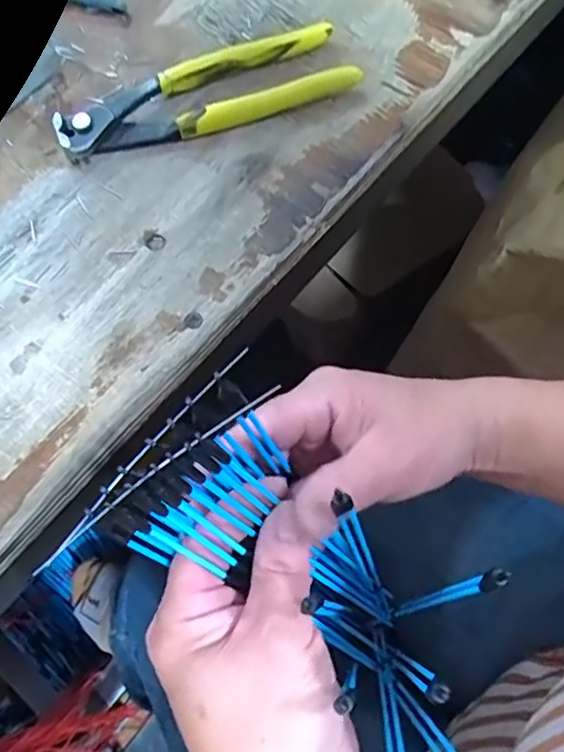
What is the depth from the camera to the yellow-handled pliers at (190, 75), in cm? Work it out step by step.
Edges: (64, 153), (353, 66)
True span parallel to the image plane ~ 16.7 cm
Apparent span = sqrt((353 - 64)**2 + (153 - 66)**2) = 302 px
Focal length ~ 600 px
Depth = focal length * true span / apparent span = 600 * 16.7 / 302 = 33.2 cm
